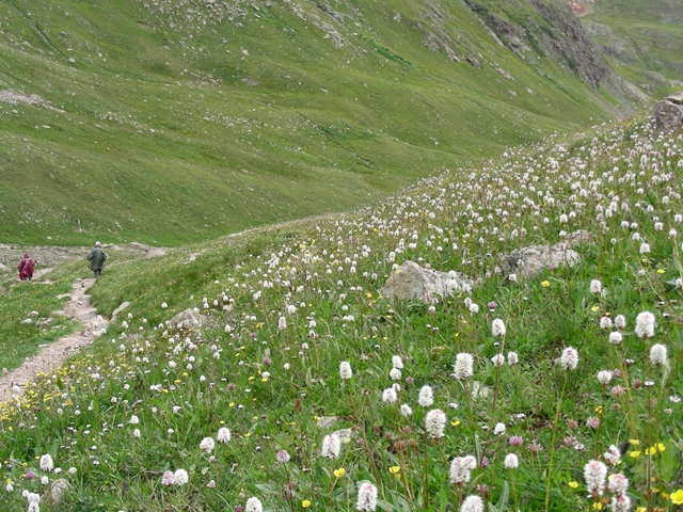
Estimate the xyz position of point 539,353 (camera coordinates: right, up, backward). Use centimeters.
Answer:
(222, -109, -529)

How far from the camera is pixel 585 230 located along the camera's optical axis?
7355mm

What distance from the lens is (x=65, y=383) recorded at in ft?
29.8

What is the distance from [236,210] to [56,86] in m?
30.7

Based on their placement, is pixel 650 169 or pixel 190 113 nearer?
pixel 650 169

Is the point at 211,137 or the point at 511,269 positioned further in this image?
the point at 211,137

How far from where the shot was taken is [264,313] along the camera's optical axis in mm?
8984

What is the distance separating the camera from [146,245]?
41.6 m

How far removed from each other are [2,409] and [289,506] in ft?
25.2

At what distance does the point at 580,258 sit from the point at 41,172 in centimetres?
4853

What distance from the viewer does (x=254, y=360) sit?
24.3ft

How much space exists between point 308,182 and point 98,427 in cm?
5585

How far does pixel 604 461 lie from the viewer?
3.12 meters

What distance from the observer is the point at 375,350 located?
644cm

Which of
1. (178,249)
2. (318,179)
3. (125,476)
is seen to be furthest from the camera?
(318,179)

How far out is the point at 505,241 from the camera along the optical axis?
8.44 meters

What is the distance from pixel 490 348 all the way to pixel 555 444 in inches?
68.6

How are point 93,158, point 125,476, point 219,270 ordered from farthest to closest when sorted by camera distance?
1. point 93,158
2. point 219,270
3. point 125,476

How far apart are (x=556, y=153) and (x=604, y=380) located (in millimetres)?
14125

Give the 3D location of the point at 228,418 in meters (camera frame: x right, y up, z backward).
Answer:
(-1.37, -1.98, -5.75)

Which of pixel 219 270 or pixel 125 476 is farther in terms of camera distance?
pixel 219 270

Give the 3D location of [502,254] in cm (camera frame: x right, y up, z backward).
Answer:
(276, 3, -810)

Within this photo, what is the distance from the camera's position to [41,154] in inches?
1772
